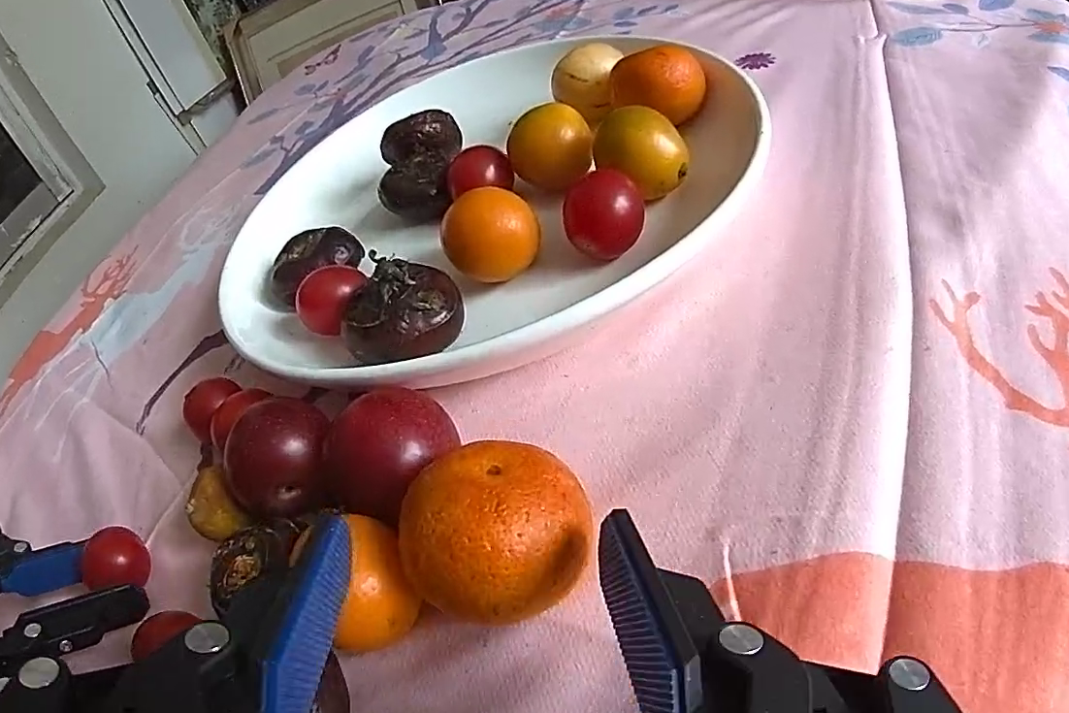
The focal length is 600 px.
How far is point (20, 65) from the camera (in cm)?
94.2
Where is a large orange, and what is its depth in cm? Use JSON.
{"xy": [496, 534], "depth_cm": 12.4}
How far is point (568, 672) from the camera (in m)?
0.129
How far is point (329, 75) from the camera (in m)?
0.615
